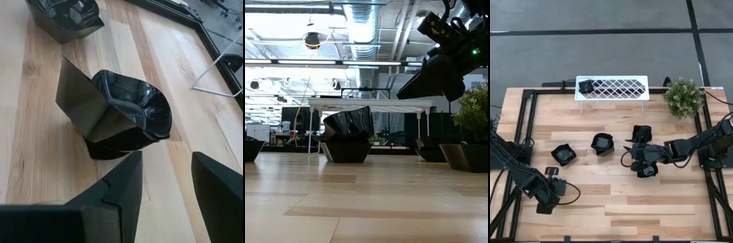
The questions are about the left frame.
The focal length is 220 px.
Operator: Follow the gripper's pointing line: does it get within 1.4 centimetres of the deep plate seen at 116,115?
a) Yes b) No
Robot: b) No
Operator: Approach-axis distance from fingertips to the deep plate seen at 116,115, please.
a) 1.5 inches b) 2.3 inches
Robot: b) 2.3 inches
